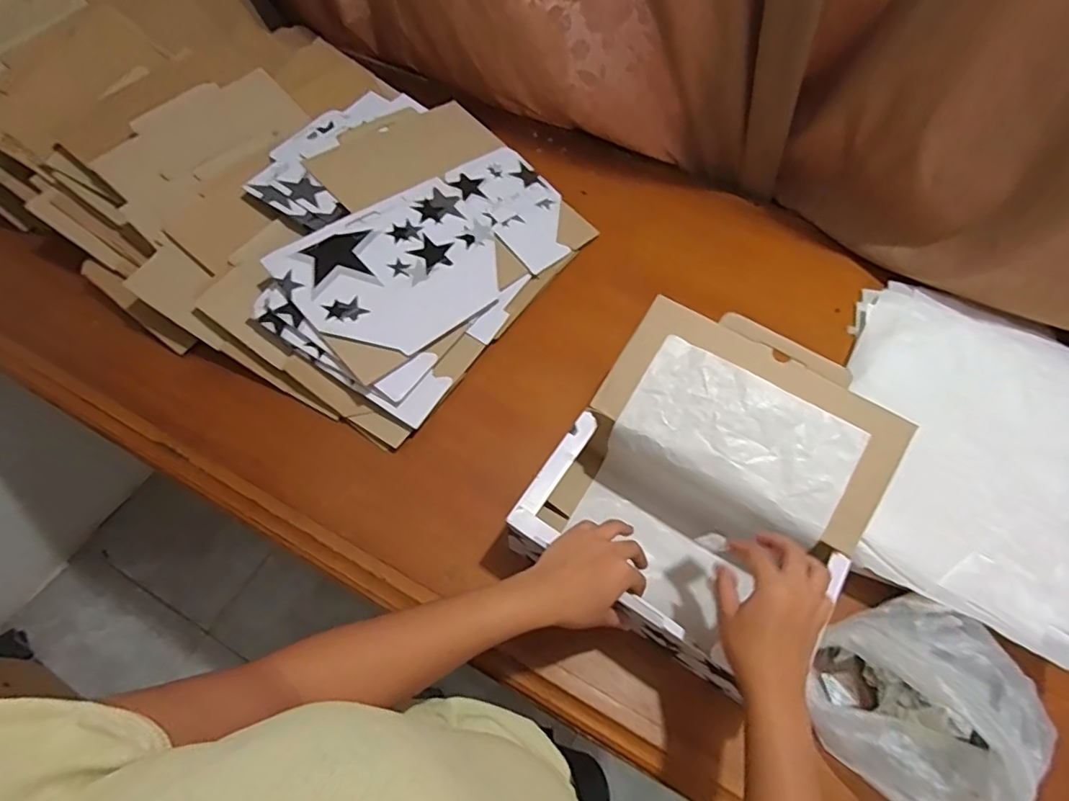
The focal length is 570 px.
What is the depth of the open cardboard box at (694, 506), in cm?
58.0
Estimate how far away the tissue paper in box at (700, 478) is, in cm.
58.3
